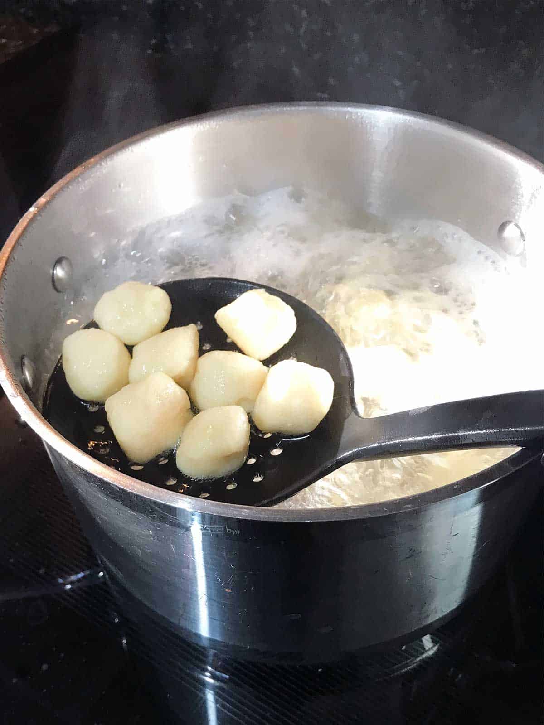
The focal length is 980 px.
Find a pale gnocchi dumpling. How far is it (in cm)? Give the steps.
Pixel: (148, 416)
Edge pixels: (123, 450), (174, 382)
Size in the image = sqrt((174 - 123)^2 + (450 - 382)^2) = 85 px
Real size ≈ 2.6 cm
Depth = focal length * real size / size in the image = 980 * 2.6 / 85 = 30.0 cm
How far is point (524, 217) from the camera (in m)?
0.343
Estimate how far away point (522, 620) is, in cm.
31.0
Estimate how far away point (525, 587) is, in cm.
31.9
